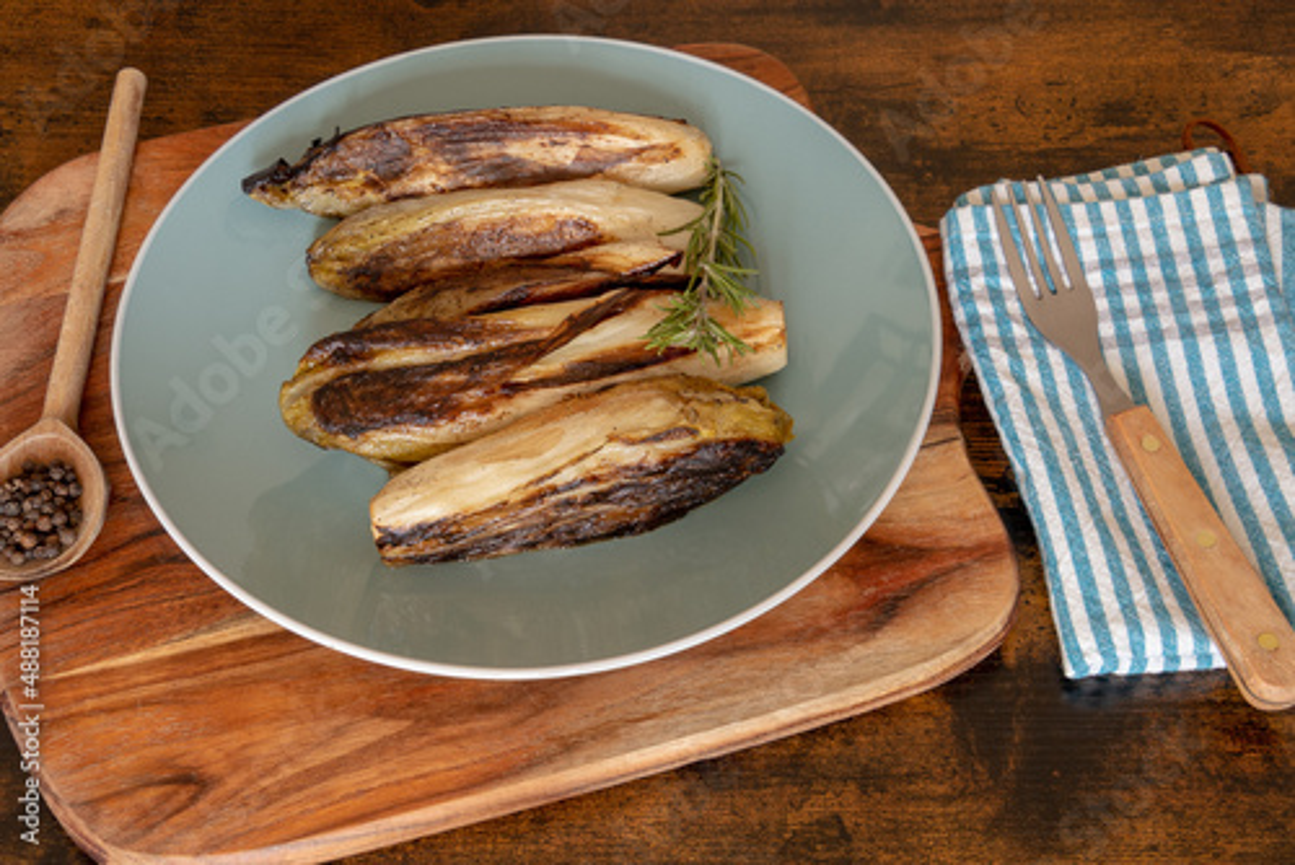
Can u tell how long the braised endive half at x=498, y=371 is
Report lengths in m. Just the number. 0.159
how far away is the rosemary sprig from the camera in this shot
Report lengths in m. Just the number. 0.515
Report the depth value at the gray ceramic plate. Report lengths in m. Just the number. 0.502
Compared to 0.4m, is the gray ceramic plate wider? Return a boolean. false
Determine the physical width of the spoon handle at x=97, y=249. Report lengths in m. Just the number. 0.011
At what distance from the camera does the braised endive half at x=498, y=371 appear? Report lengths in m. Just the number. 0.508
